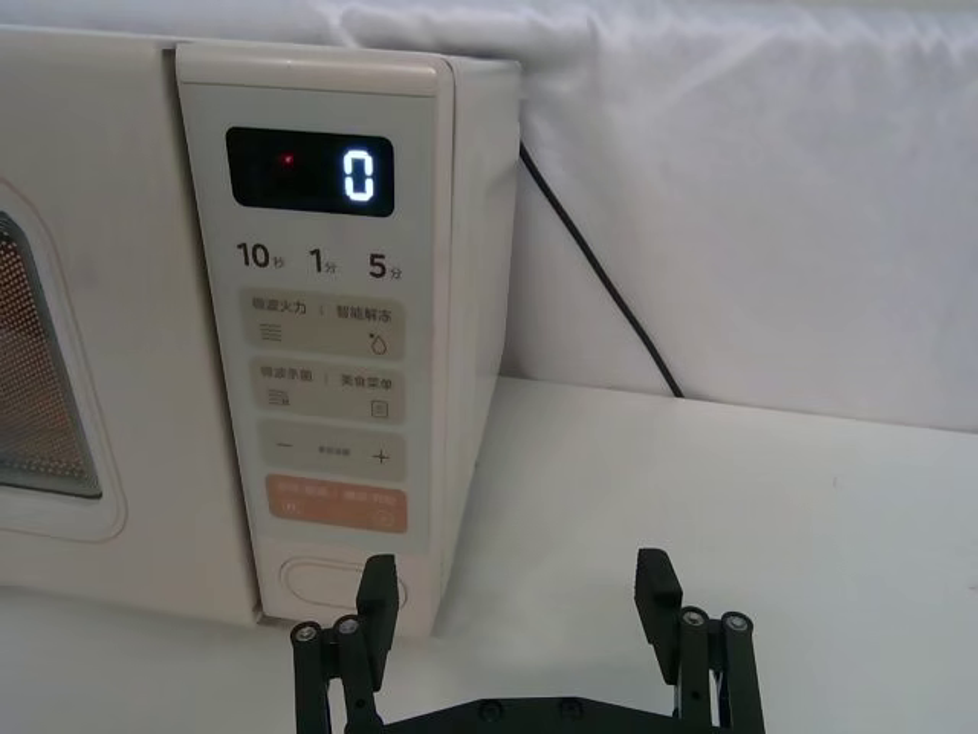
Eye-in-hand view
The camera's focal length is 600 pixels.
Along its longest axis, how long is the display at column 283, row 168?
5.2 centimetres.
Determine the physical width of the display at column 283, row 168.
2.3 centimetres.
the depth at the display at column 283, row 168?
18.5 centimetres.
